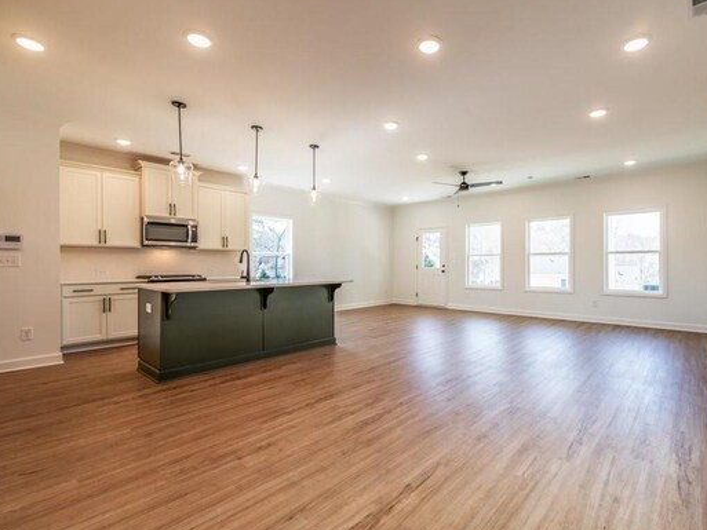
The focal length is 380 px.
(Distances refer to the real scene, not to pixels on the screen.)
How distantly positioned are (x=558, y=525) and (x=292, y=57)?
338 centimetres

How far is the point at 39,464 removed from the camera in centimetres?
240

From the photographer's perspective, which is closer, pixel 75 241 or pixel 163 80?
pixel 163 80

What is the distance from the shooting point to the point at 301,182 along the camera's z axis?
7501 millimetres

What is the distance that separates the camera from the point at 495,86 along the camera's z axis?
10.6 feet

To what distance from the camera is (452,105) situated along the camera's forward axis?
12.1 feet

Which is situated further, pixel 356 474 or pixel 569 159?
pixel 569 159

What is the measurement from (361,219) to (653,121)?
6.53m

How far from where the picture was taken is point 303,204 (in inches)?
329

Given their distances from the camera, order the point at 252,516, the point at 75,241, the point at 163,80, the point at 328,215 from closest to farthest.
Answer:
the point at 252,516 → the point at 163,80 → the point at 75,241 → the point at 328,215

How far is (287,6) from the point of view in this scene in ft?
7.77

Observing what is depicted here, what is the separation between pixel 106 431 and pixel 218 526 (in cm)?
151

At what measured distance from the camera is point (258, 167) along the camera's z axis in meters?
6.36

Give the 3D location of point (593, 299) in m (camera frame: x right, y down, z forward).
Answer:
(4.51, 0.65, 6.71)

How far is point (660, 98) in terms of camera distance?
337 centimetres

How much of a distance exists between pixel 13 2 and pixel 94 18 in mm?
417

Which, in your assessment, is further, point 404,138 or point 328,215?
point 328,215

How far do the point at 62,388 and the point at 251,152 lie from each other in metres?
3.54

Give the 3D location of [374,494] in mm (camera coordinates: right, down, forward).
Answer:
(114, 1163, 1933)

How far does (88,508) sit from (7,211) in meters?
3.78

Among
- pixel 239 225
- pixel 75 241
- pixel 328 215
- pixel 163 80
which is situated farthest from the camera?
pixel 328 215

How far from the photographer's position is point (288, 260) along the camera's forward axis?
26.8ft

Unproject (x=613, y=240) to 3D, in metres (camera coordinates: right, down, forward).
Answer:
(4.77, -0.45, 6.47)
